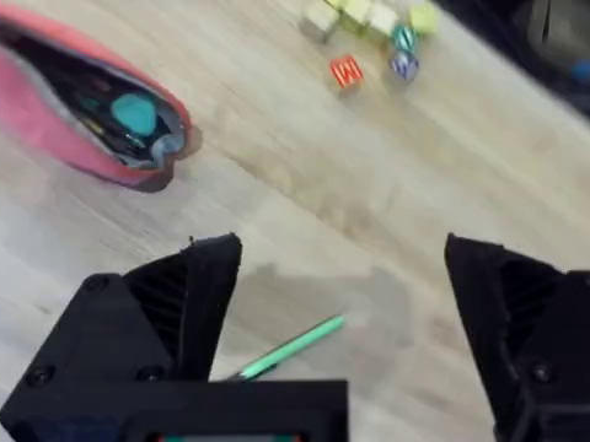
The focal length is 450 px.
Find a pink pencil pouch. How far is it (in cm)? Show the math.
Location: (63, 117)
Opposite edges: (29, 145), (84, 36)
Span in pixels = sqrt((84 - 29)^2 + (145 - 36)^2) = 122 px
True span: about 10.3 cm
Depth = focal length * true span / span in pixels = 450 * 10.3 / 122 = 38.0 cm
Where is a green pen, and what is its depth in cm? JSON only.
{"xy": [331, 324], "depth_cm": 46.5}
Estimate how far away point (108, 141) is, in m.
0.41
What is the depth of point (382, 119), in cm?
52.1
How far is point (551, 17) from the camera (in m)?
1.53
